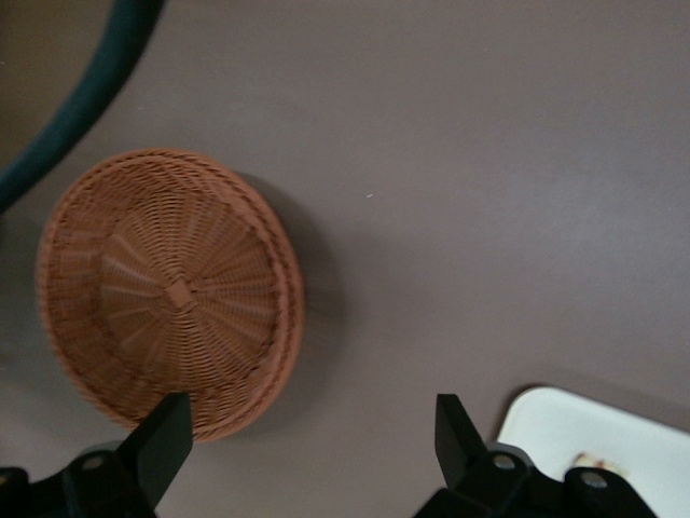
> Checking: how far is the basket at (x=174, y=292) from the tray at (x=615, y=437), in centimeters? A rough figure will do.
46 centimetres
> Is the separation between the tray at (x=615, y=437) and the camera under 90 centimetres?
yes
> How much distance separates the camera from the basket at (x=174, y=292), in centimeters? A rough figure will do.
45 centimetres
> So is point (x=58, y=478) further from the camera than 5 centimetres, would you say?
yes
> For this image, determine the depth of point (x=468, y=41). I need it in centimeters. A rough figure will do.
37 centimetres
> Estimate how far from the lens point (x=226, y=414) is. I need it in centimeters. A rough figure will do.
41 centimetres
